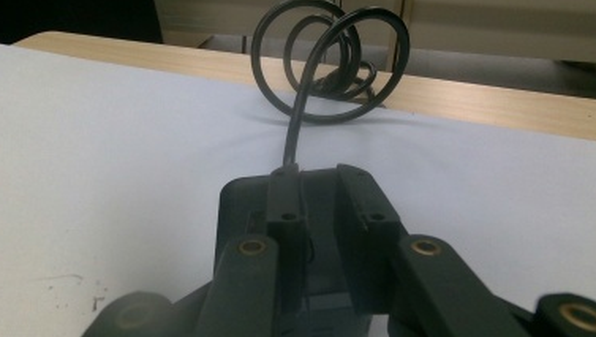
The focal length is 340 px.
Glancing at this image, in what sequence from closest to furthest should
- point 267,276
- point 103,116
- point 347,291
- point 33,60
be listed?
point 267,276 → point 347,291 → point 103,116 → point 33,60

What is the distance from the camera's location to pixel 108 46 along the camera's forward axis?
46.9 centimetres

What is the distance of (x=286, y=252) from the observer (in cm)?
7.8

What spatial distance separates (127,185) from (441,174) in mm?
214

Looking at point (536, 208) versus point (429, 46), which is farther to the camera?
point (429, 46)

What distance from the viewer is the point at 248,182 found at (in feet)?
0.493

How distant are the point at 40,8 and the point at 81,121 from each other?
32.00 inches

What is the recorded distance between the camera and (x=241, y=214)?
4.77 inches

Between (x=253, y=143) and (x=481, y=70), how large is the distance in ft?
5.346

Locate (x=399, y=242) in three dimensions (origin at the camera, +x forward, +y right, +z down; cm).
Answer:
(7.3, 2.1, 1.6)

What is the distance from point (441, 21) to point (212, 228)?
1.305 m

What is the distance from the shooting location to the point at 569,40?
3.861ft

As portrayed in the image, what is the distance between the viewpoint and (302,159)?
24.8cm

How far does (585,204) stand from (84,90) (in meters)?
0.420

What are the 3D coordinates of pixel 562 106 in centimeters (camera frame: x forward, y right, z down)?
(31.4, 23.7, -5.5)

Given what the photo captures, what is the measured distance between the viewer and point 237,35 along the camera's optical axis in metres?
1.503

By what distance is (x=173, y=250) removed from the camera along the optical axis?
0.192m

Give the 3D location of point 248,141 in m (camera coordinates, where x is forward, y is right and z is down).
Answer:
(0.266, -0.038, -0.021)

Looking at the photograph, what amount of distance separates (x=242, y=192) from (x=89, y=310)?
105 millimetres

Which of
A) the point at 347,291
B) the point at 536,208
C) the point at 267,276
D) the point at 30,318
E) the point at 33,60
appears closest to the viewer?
the point at 267,276

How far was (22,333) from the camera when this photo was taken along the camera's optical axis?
6.36 inches

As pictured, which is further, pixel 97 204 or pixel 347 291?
pixel 97 204

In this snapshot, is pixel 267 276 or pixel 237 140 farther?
pixel 237 140
